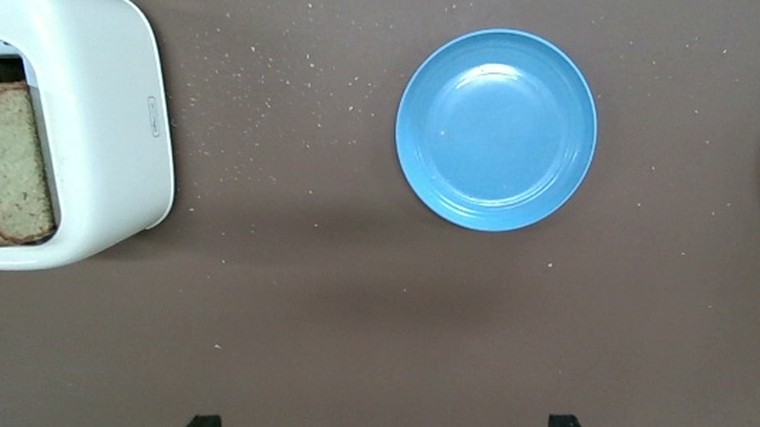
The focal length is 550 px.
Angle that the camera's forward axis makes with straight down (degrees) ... 14 degrees
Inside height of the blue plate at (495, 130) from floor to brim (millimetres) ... 15 millimetres
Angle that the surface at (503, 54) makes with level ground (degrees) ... 16 degrees
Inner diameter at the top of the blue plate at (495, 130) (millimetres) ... 185 millimetres
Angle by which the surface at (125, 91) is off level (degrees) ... 90 degrees
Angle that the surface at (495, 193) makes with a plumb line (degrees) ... 86 degrees
